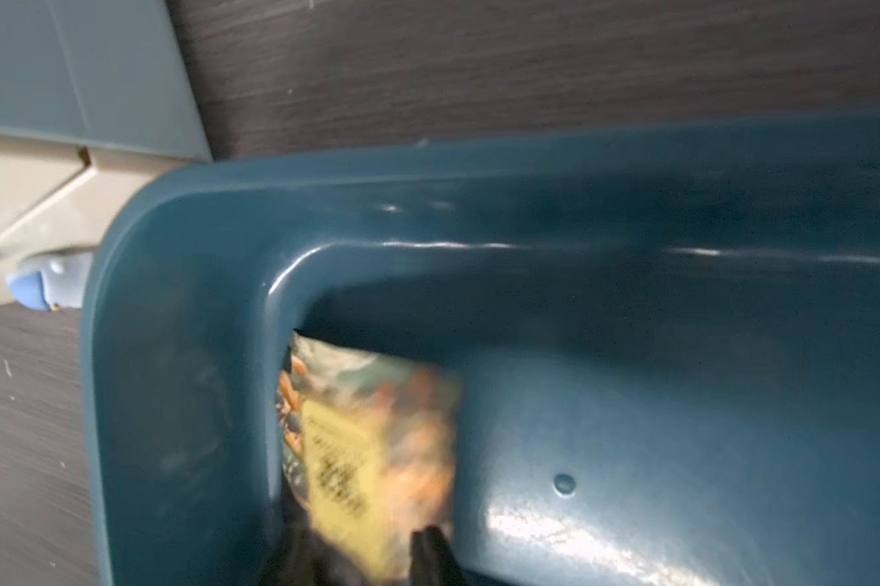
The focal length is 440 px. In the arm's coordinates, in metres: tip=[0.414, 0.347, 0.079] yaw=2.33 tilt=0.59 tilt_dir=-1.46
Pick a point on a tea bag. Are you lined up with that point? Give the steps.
Tea bag: pixel (375, 441)
Spot straight below the gripper: (417, 492)
Offset right in the picture ≈ -0.010 m
Offset up in the picture ≈ 0.012 m
Picture right, in the arm's axes = (cos(yaw), sin(yaw)) = (cos(2.33), sin(2.33)) = (-0.688, 0.725)
Picture up, in the arm's axes = (-sin(yaw), cos(yaw)) = (-0.725, -0.688)
Move = offset right * picture right + offset up * picture up = -0.010 * (-0.688, 0.725) + 0.012 * (-0.725, -0.688) = (-0.002, -0.016) m
New position = tip + move = (0.414, 0.347) + (-0.002, -0.016) = (0.412, 0.331) m
Length of the move = sqrt((-0.002)^2 + (-0.016)^2) = 0.016 m
Lined up (within 0.02 m)? 0.016 < 0.02, so yes
